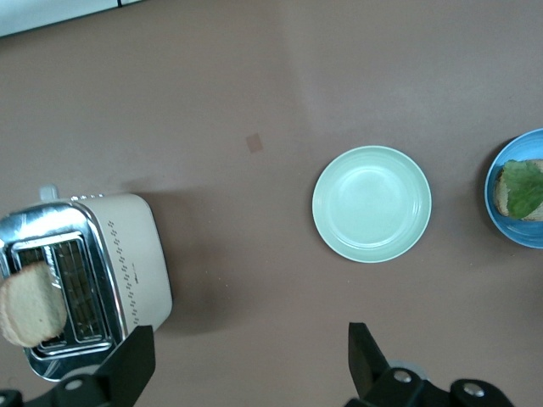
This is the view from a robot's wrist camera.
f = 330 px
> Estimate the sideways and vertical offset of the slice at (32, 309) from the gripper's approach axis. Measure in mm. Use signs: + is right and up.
(-305, -93)
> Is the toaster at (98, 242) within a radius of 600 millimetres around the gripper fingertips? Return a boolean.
true
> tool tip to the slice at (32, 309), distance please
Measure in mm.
407
